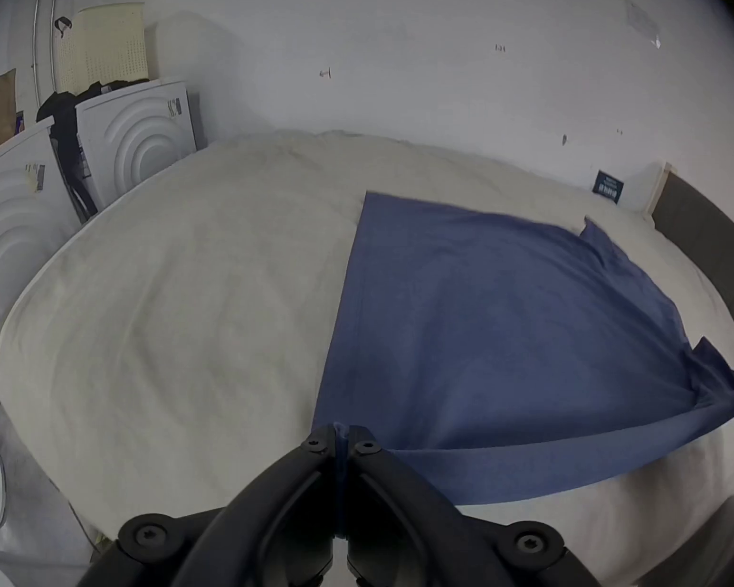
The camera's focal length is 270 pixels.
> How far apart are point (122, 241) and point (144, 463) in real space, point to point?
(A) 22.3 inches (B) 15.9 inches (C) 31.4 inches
(B) 15.9 inches
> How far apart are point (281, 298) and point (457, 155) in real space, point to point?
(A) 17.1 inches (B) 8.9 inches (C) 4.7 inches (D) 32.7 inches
(D) 32.7 inches
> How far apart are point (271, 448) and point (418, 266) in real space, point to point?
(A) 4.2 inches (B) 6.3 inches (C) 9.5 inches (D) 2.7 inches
(C) 9.5 inches
